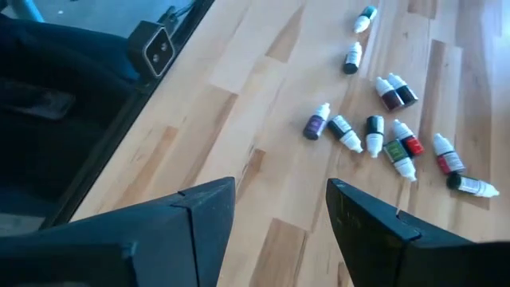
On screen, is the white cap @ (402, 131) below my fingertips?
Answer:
no
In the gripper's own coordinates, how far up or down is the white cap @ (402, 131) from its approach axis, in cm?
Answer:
down by 3.4 cm
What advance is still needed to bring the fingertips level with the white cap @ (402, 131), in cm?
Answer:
18.5 cm
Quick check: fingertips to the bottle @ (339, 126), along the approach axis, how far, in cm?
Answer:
18.2 cm
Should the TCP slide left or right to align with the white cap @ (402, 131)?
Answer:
right
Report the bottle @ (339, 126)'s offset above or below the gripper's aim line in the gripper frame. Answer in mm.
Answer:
down by 27 mm
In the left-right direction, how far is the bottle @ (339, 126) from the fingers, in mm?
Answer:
right by 78 mm
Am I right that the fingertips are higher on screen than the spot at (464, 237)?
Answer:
yes
